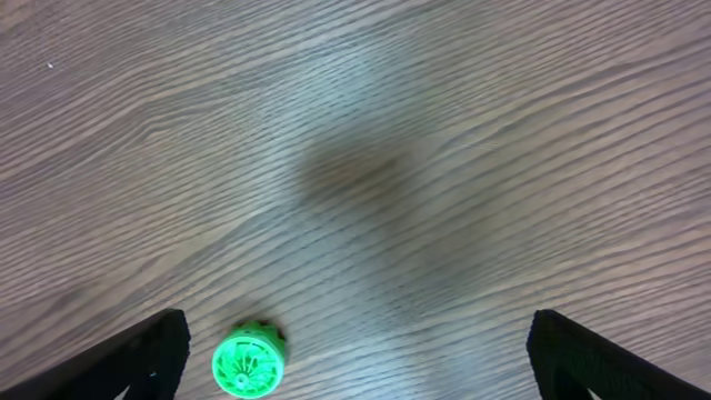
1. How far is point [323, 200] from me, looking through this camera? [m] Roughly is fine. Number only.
0.26
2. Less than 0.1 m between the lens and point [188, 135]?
no
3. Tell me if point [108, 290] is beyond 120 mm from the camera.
yes
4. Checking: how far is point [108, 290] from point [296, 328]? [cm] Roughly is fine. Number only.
15
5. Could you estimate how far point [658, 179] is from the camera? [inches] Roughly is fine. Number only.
10
